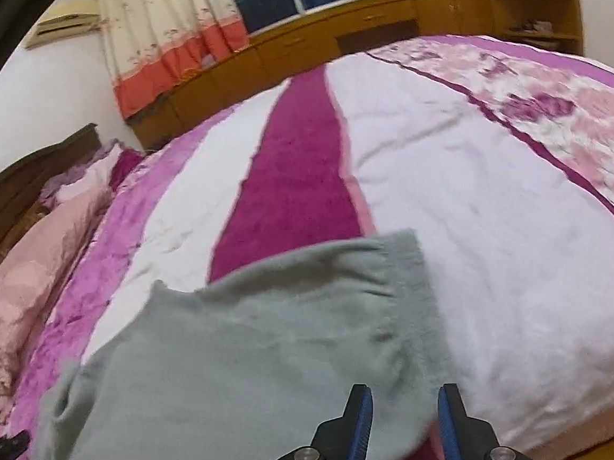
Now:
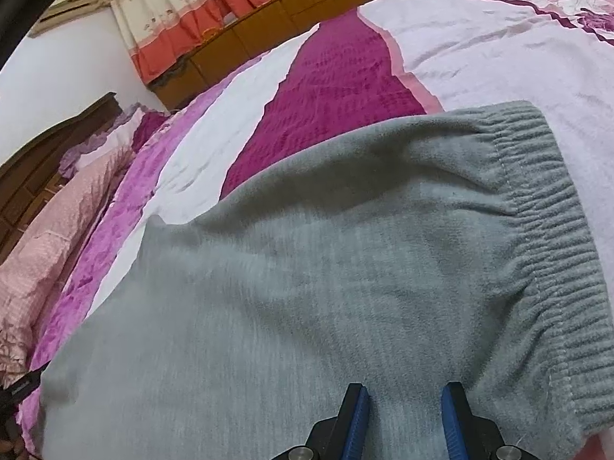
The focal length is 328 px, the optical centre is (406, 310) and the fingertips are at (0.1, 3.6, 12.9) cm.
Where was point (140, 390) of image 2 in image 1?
[150, 412]
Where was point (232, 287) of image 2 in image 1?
[224, 340]
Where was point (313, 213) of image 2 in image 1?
[281, 294]
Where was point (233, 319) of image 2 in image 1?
[224, 362]
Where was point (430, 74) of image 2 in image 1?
[367, 179]
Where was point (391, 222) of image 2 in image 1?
[327, 302]
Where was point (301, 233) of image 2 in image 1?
[273, 307]
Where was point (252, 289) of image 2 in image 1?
[238, 342]
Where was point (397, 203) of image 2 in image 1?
[331, 291]
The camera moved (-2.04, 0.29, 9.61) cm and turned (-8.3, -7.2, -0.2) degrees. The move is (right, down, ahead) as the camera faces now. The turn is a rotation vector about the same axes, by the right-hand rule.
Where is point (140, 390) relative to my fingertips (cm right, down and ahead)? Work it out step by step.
Same point in image 1: (150, 412)
Lens distortion: too large to triangulate
Depth ≈ 14.5 cm
Right of the camera ≈ -16.0 cm
Down from the camera ≈ 4.9 cm
From the fingertips = (right, down, depth) − fingertips = (-16.0, 4.9, 14.5) − (0.1, 3.6, 12.9) = (-16.1, 1.3, 1.6) cm
Would the fingertips close on that exact spot? no
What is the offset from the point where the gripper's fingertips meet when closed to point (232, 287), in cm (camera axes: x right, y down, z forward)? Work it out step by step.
Same point in image 1: (224, 340)
Lens distortion: too large to triangulate
Depth ≈ 15.0 cm
Right of the camera ≈ -8.9 cm
Down from the camera ≈ -1.2 cm
From the fingertips = (right, down, depth) − fingertips = (-8.9, -1.2, 15.0) − (0.1, 3.6, 12.9) = (-9.0, -4.8, 2.1) cm
Would the fingertips close on that exact spot? no
